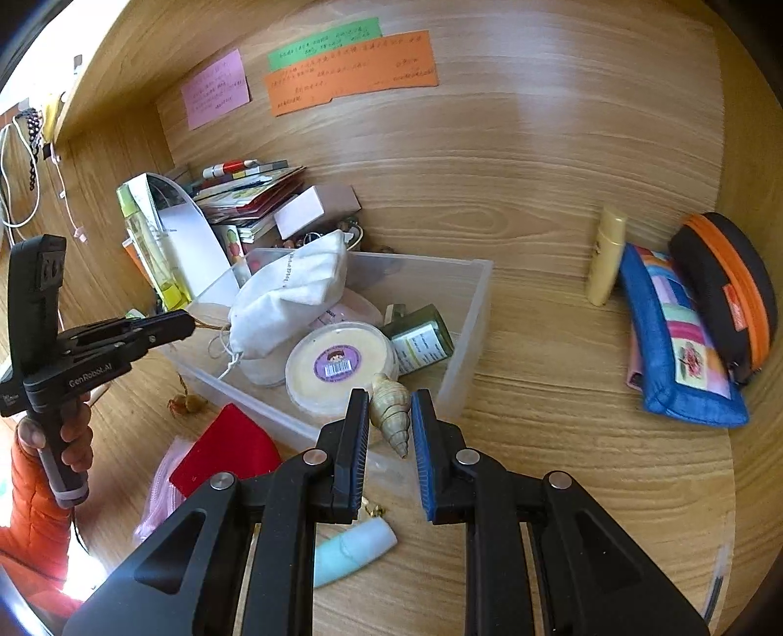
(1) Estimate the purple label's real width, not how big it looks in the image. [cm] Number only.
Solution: 3.0
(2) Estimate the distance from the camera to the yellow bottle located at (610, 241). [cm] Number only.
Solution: 21.2
